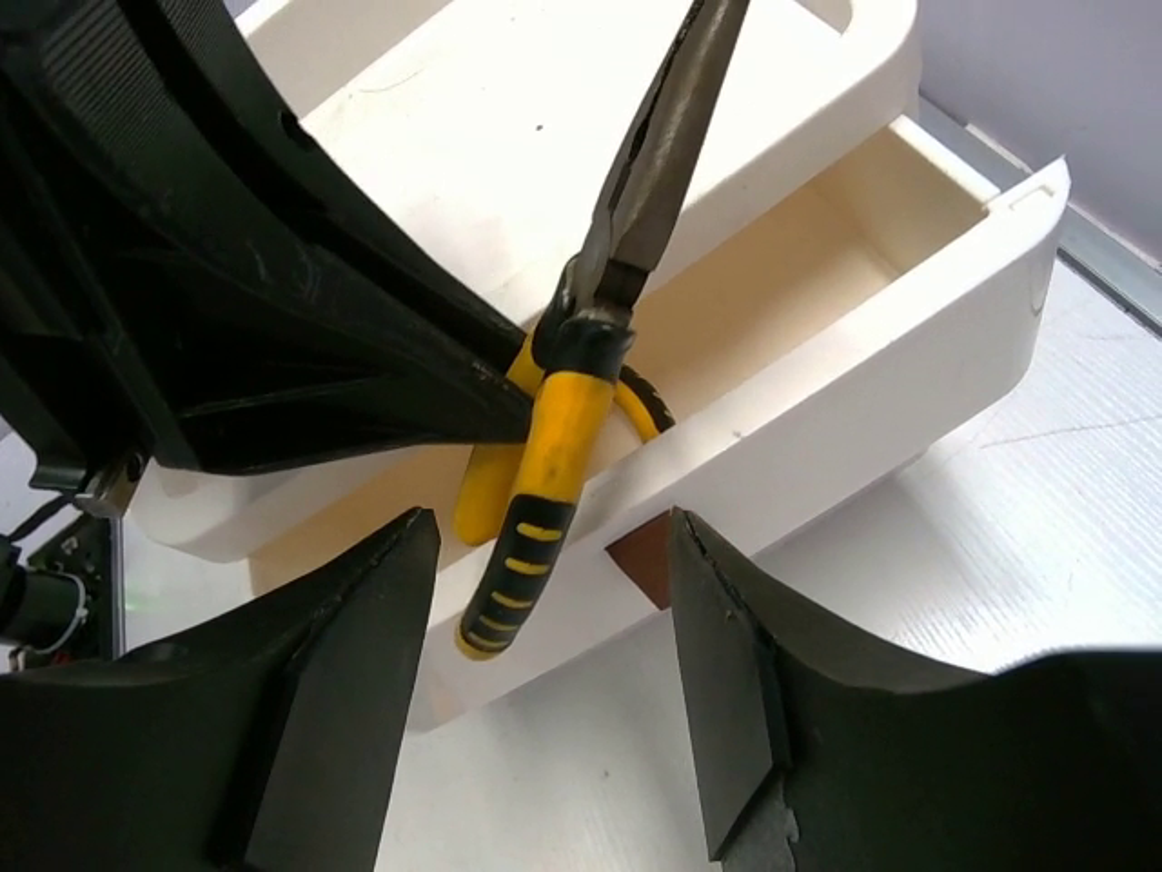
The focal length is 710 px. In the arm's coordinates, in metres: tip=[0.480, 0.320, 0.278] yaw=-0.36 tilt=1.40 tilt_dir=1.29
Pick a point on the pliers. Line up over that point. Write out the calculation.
Pliers: at (571, 358)
Where the gripper would land: (551, 526)
Gap right in the image ≈ 0.014 m
Gap up in the image ≈ 0.025 m
Image right, in the arm's axes = (cos(yaw), sin(yaw)) = (cos(-0.36), sin(-0.36)) = (0.936, -0.352)
Image up, in the arm's axes = (-sin(yaw), cos(yaw)) = (0.352, 0.936)
Move = gap right * image right + gap up * image up = 0.014 * (0.936, -0.352) + 0.025 * (0.352, 0.936) = (0.022, 0.018) m
New position = tip + move = (0.480, 0.320) + (0.022, 0.018) = (0.502, 0.338) m
Distance to move = sqrt(0.022^2 + 0.018^2) = 0.028 m
Lined up already (within 0.02 m)? 0.028 >= 0.02, so no
